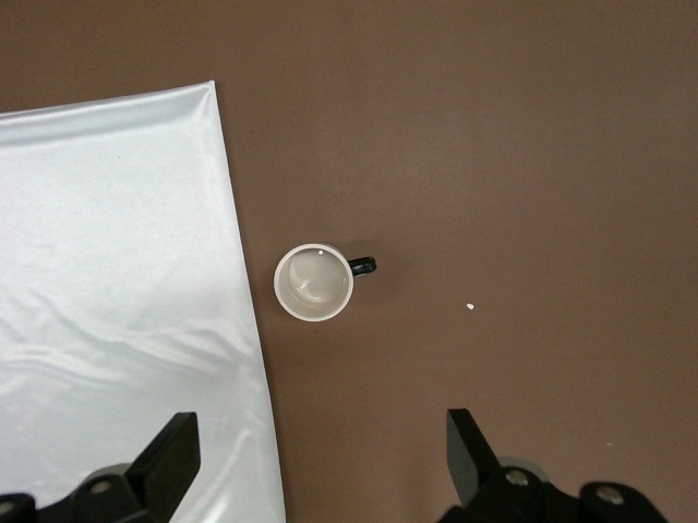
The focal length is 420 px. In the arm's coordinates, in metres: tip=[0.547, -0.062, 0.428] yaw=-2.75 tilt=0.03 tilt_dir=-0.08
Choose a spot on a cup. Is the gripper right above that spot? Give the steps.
Cup: pixel (313, 277)
Spot straight below the gripper: (348, 283)
Offset right in the picture ≈ -0.052 m
Offset up in the picture ≈ -0.002 m
Picture right, in the arm's axes = (cos(yaw), sin(yaw)) = (cos(-2.75), sin(-2.75)) = (-0.924, -0.382)
Picture up, in the arm's axes = (-sin(yaw), cos(yaw)) = (0.382, -0.924)
Move = offset right × picture right + offset up × picture up = -0.052 × (-0.924, -0.382) + (-0.002) × (0.382, -0.924) = (0.047, 0.022) m
New position = tip + move = (0.547, -0.062) + (0.047, 0.022) = (0.594, -0.040) m
Distance to move = √(0.047² + 0.022²) = 0.052 m
Lined up (within 0.02 m)? 0.052 ≥ 0.02, so no
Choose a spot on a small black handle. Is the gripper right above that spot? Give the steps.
Small black handle: pixel (362, 266)
Spot straight below the gripper: (348, 283)
Offset right in the picture ≈ 0.016 m
Offset up in the picture ≈ 0.018 m
Picture right, in the arm's axes = (cos(yaw), sin(yaw)) = (cos(-2.75), sin(-2.75)) = (-0.924, -0.382)
Picture up, in the arm's axes = (-sin(yaw), cos(yaw)) = (0.382, -0.924)
Move = offset right × picture right + offset up × picture up = 0.016 × (-0.924, -0.382) + 0.018 × (0.382, -0.924) = (-0.008, -0.023) m
New position = tip + move = (0.547, -0.062) + (-0.008, -0.023) = (0.539, -0.085) m
Distance to move = √((-0.008)² + (-0.023)²) = 0.024 m
Lined up (within 0.02 m)? 0.024 ≥ 0.02, so no
